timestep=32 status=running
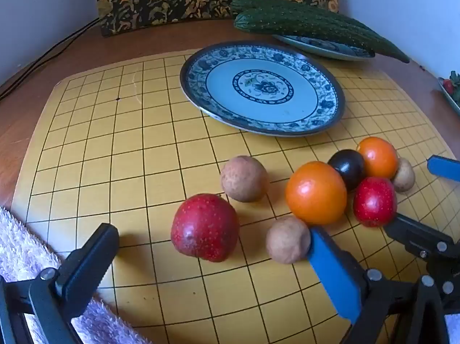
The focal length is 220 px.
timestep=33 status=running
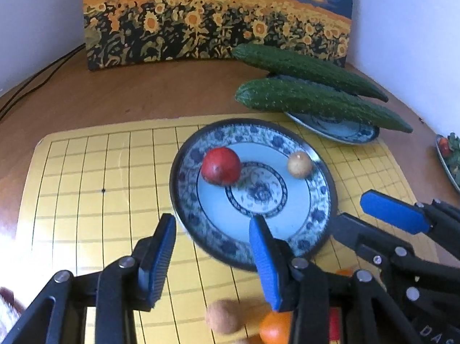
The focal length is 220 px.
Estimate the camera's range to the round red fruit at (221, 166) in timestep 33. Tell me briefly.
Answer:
About 166 mm.
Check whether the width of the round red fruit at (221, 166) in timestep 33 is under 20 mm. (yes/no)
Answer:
No
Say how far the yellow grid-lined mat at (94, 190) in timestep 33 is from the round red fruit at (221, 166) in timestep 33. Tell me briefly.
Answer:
That's roughly 111 mm.
